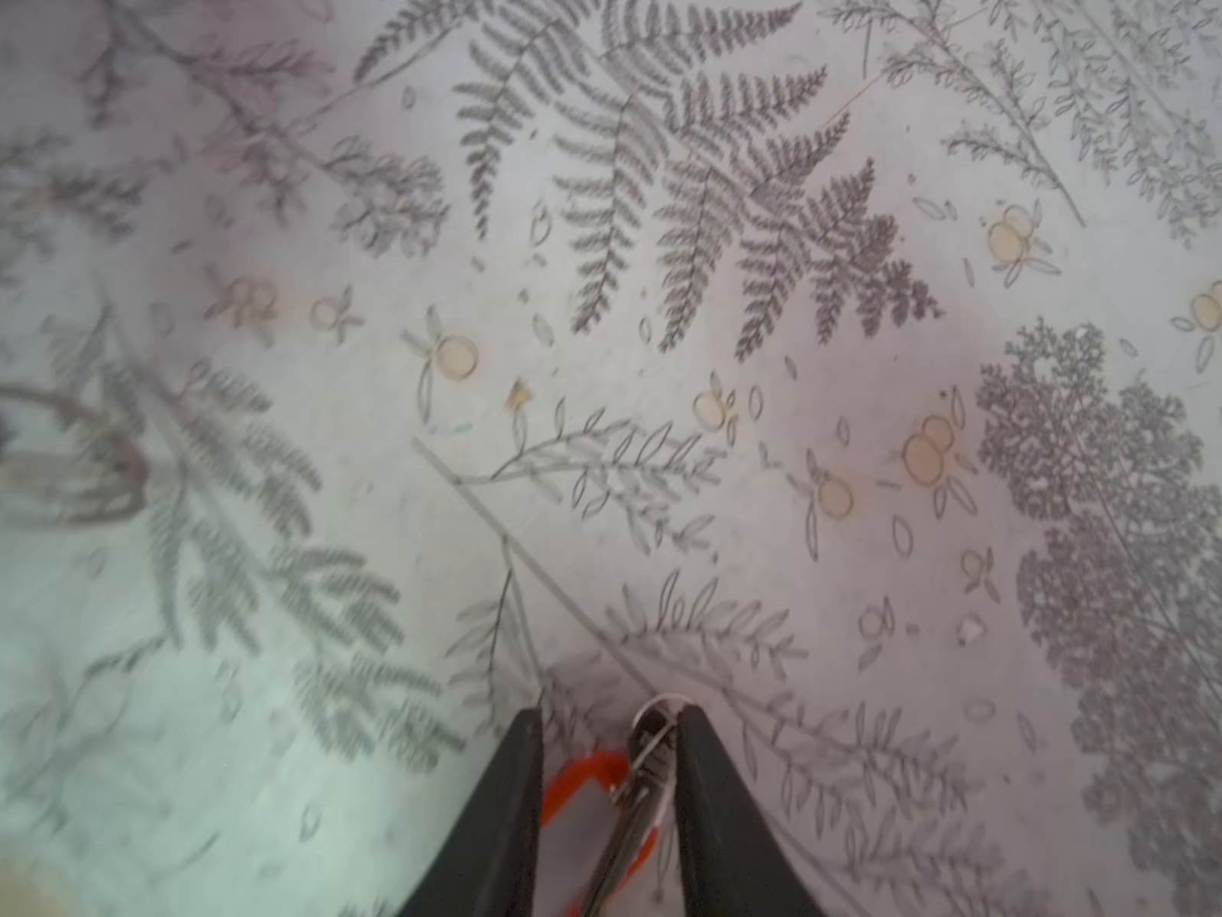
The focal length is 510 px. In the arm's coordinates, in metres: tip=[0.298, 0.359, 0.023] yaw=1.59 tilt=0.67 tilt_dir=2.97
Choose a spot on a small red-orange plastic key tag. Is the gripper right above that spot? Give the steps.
Small red-orange plastic key tag: pixel (583, 774)
Going straight down, the gripper lands at: (596, 724)
Error right in the picture ≈ -0.002 m
Error up in the picture ≈ -0.009 m
Picture right, in the arm's axes = (cos(yaw), sin(yaw)) = (cos(1.59), sin(1.59)) = (-0.019, 1.000)
Picture up, in the arm's axes = (-sin(yaw), cos(yaw)) = (-1.000, -0.019)
Move = error right × picture right + error up × picture up = -0.002 × (-0.019, 1.000) + (-0.009) × (-1.000, -0.019) = (0.009, -0.002) m
Goal = tip + move = (0.298, 0.359) + (0.009, -0.002) = (0.307, 0.357) m
Distance to move = √(0.009² + (-0.002)²) = 0.009 m
Lined up (within 0.02 m)? 0.009 < 0.02, so yes
